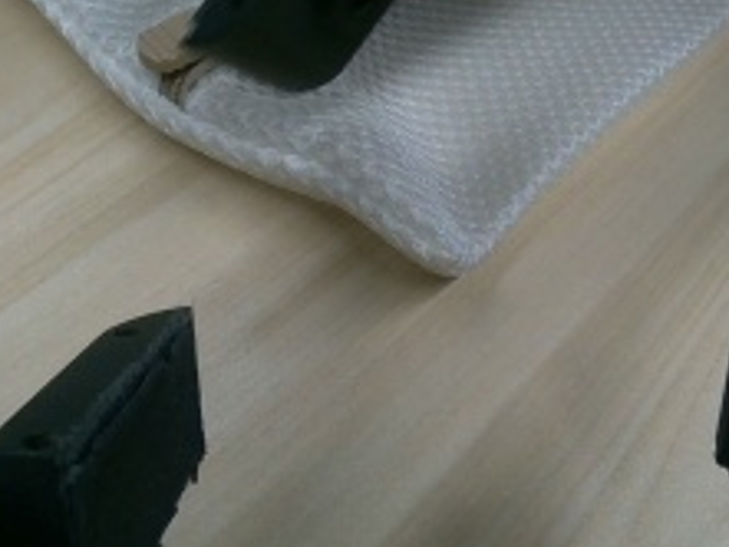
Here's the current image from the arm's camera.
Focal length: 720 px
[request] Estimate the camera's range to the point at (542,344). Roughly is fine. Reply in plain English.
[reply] In camera coordinates, the point at (542,344) has a depth of 14 centimetres.
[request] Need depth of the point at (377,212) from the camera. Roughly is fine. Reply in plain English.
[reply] From the viewpoint of this photo, the point at (377,212) is 14 centimetres away.
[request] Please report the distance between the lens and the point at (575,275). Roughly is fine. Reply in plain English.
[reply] From where the picture was taken, the point at (575,275) is about 15 centimetres away.
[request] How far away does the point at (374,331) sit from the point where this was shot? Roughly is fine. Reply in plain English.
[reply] The distance between the lens and the point at (374,331) is 14 centimetres.
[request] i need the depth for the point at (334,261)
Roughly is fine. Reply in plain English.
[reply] The range from the camera to the point at (334,261) is 15 centimetres.
